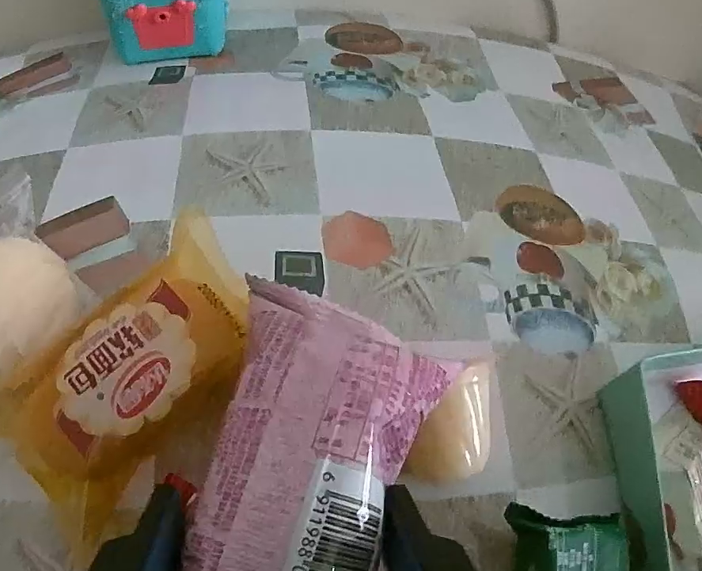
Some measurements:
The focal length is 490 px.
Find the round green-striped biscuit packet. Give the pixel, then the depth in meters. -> No round green-striped biscuit packet in view, so I can't say.
